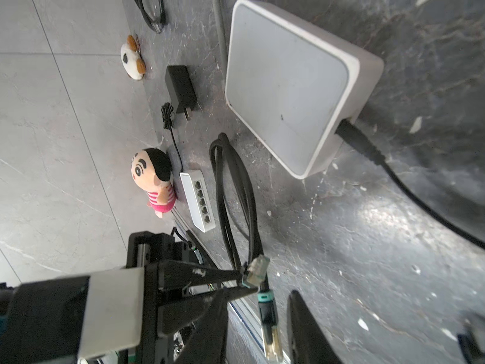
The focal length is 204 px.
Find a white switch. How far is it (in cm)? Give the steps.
Position in the image: (197, 202)
Edges: (190, 170), (207, 231)
Size in pixels = √((207 − 190)² + (231 − 170)²) = 63 px
True size ≈ 10.6 cm
Distance from the camera = focal length × true size / size in pixels = 204 × 10.6 / 63 = 34.3 cm
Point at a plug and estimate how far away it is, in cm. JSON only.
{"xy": [270, 328], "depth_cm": 14.2}
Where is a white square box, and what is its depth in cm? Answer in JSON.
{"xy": [293, 85], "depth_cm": 11.2}
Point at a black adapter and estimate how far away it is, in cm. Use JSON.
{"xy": [180, 87], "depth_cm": 27.5}
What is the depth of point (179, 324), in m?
0.150
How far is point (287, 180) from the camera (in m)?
0.173
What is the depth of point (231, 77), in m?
0.160
